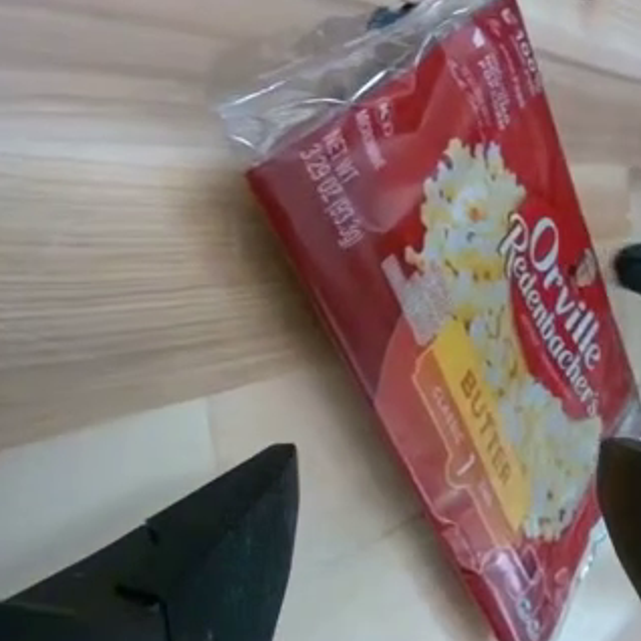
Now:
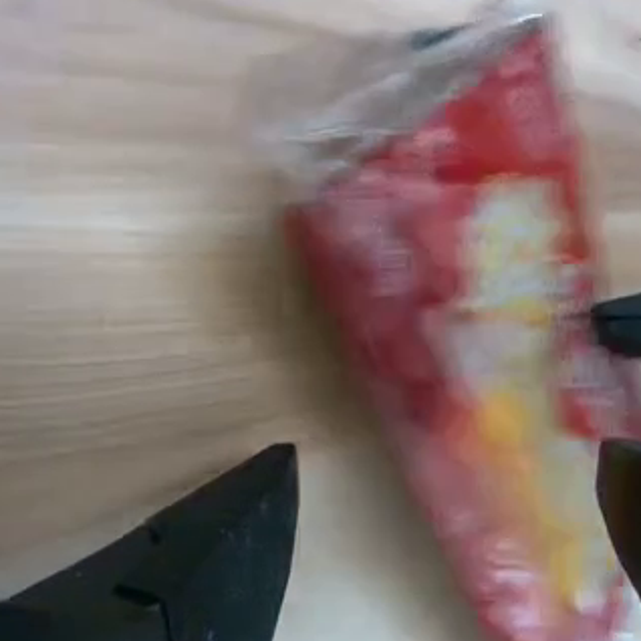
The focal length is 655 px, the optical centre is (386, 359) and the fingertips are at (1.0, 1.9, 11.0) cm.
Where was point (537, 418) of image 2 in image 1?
[502, 361]
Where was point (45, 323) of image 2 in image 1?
[9, 244]
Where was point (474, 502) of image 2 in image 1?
[436, 430]
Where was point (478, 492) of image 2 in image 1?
[440, 421]
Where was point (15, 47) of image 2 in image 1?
out of view
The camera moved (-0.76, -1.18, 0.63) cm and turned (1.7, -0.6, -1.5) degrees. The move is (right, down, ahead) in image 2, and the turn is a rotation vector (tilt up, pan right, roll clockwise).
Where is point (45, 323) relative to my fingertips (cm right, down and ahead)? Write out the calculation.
Same point in image 1: (9, 244)
Lens distortion: small
Without the rotation = (9, 244) rotated by (-1.7, 0.6, 1.5) degrees = (23, 255)
Disparity in y = 255 - 323 = -68 px
Pixels from centre = 255 - 359 = -104 px
Depth = (focal length × move down - pixels from centre × move ahead) / disparity = (655 × (-1.18) - (-104) × 0.63) / (-68) = (-772.9 - (-65.52)) / (-68) = -707.38 / (-68) = 10.4 cm
Right of the camera = (x - centre x) × depth / focal length = (45 - 386) × 10.4 / 655 = -5.4 cm
Down from the camera = (y - centre y) × depth / focal length = (323 - 359) × 10.4 / 655 = -0.6 cm
Offset = (right, down, depth) - fingertips = (-5.4, -0.6, 10.4) - (1.0, 1.9, 11.0) = (-6.4, -2.5, -0.6) cm
Between the fingers? no
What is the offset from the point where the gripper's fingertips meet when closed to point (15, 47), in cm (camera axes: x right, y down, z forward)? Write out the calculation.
Same point in image 1: out of view, so can't triangulate
Estimated depth ≈ 9.4 cm
Right of the camera = (x - centre x) × depth / focal length = (15 - 386) × 9.4 / 655 = -5.3 cm
Down from the camera = (y - centre y) × depth / focal length = (47 - 359) × 9.4 / 655 = -4.5 cm
Offset = (right, down, depth) - fingertips = (-5.3, -4.5, 9.4) - (1.0, 1.9, 11.0) = (-6.3, -6.4, -1.6) cm
Between the fingers? no
